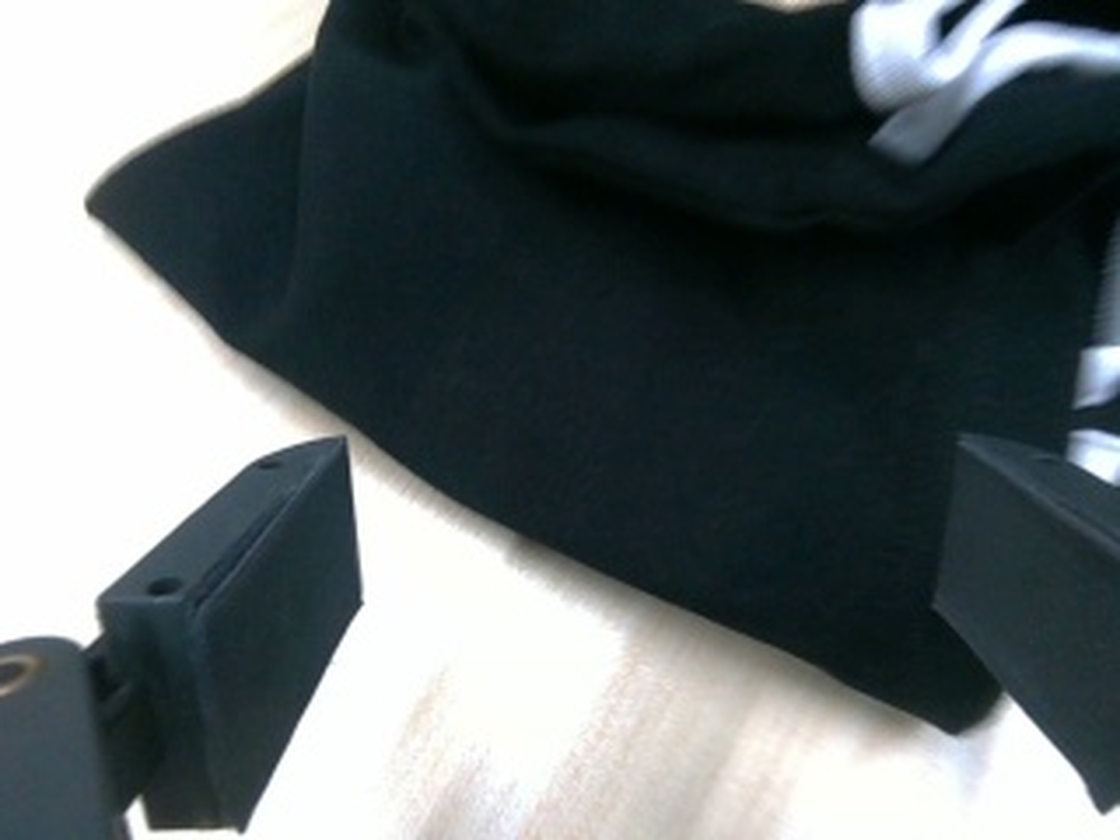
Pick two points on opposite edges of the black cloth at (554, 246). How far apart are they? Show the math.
True span ≈ 22.2 cm
Edges: (181, 131), (1067, 405)
Span in the image = sqrt((1067 - 181)^2 + (405 - 131)^2) = 927 px
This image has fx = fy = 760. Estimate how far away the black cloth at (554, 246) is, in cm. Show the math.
Distance = focal length * true span / span in the image = 760 * 22.2 / 927 = 18.2 cm
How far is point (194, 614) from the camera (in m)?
0.063
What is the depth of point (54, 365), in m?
0.168
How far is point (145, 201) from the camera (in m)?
0.188
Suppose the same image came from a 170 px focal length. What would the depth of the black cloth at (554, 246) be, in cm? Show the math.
Distance = focal length * true span / span in the image = 170 * 22.2 / 927 = 4.1 cm
